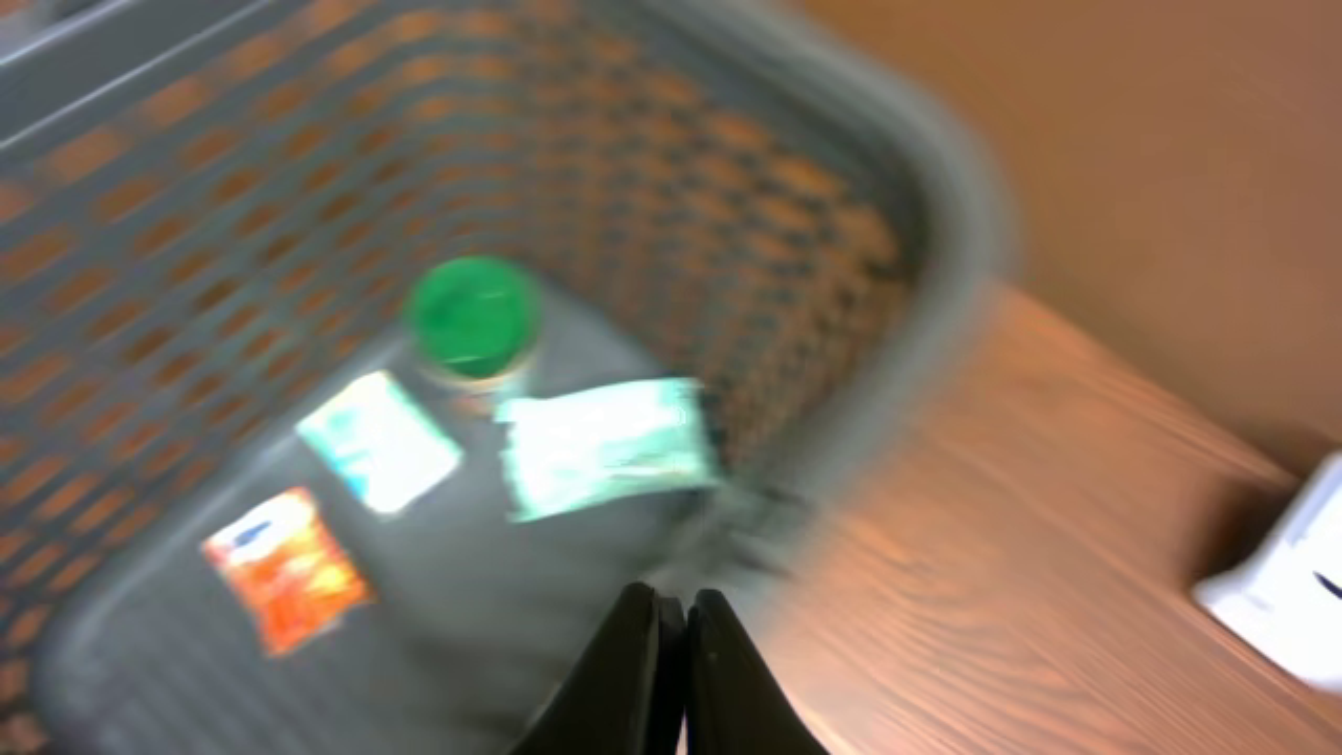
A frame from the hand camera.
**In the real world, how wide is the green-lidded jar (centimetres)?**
6 cm

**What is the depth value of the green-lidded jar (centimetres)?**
38 cm

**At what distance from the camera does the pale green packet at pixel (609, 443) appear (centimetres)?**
41 cm

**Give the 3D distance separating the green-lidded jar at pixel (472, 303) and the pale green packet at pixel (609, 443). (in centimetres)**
11 cm

